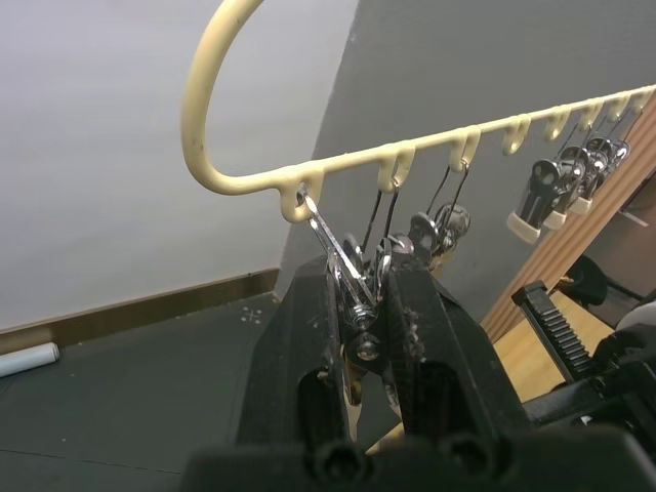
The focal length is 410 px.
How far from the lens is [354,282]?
0.09 m

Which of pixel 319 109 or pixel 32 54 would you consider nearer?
pixel 32 54

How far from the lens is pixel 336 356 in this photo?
0.07m

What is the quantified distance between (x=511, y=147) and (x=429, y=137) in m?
0.06

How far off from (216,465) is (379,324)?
48 millimetres

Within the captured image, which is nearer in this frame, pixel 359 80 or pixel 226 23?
pixel 226 23

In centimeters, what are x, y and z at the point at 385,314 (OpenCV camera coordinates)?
(1.1, 1.5, 8.7)

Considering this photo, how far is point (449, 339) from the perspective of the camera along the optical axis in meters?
0.07

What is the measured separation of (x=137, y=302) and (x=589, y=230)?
935mm

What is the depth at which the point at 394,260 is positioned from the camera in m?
0.09

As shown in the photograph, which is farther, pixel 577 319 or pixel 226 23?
pixel 577 319

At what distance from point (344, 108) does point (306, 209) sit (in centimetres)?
88.9

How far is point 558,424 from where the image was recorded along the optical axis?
16.3cm

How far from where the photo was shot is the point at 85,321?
2.982 ft

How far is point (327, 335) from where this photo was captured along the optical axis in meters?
0.07

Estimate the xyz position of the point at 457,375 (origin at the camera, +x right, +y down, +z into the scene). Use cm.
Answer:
(1.9, 2.0, 6.3)

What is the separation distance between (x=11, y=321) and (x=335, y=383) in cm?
101.9

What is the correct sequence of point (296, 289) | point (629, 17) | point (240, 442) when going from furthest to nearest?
1. point (629, 17)
2. point (296, 289)
3. point (240, 442)

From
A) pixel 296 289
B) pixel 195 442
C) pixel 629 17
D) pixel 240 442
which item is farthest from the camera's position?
pixel 195 442

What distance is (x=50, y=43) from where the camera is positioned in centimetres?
58.2

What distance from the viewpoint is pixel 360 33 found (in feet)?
2.87

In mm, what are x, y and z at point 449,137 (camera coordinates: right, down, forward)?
(39, -36, 136)

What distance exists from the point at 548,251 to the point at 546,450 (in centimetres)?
53.5
